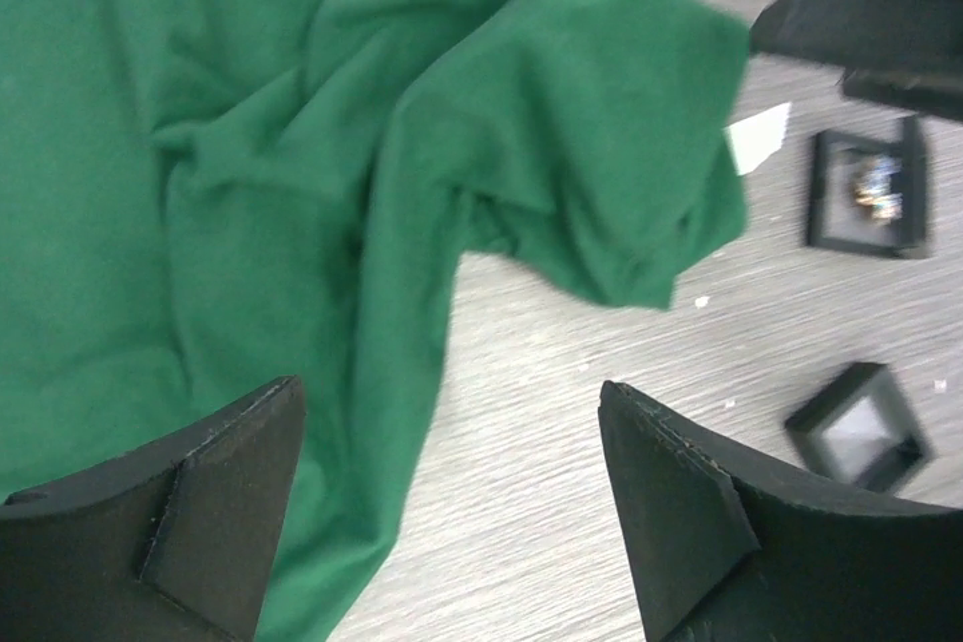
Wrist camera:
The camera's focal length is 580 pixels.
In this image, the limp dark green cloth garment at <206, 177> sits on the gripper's left.
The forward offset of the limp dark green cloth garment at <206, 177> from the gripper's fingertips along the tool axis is 132 millimeters.
